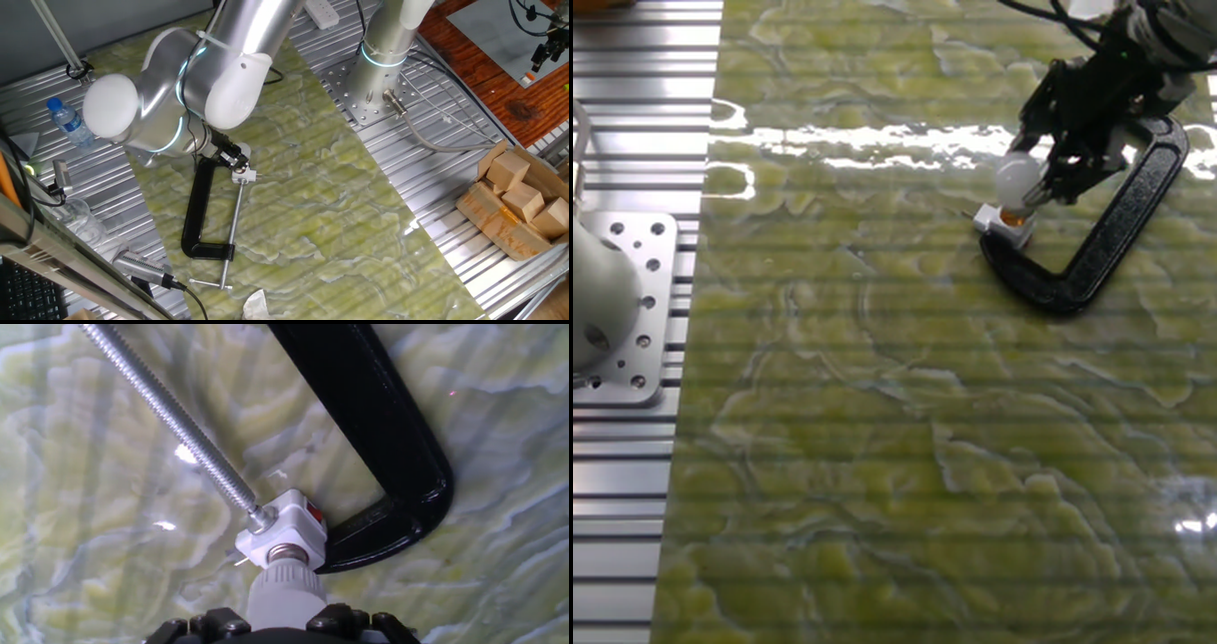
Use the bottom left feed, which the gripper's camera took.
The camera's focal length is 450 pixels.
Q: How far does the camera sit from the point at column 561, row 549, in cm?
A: 34.2 cm.
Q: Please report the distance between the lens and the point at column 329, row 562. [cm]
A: 33.1 cm.
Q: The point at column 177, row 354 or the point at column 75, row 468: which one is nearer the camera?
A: The point at column 177, row 354.
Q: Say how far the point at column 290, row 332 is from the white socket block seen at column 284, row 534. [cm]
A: 12.1 cm.
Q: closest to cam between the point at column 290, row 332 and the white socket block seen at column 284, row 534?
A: The point at column 290, row 332.
